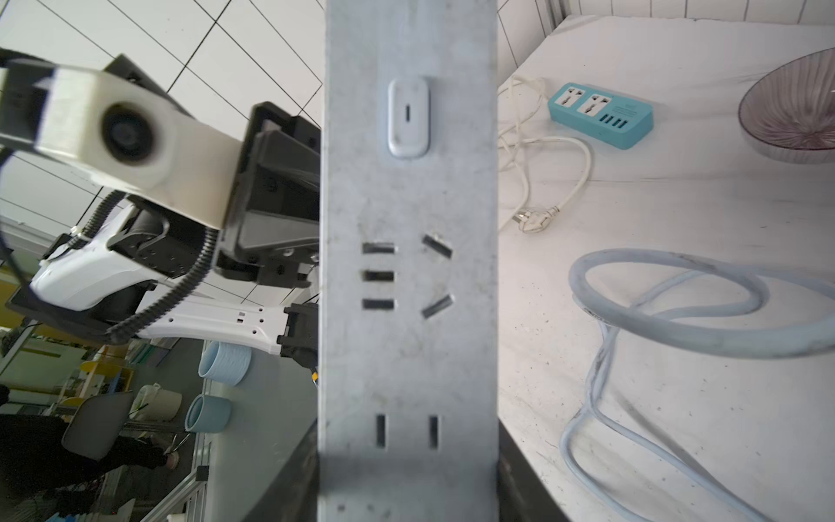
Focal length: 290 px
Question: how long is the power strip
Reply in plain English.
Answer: Approximately 6.2 inches.

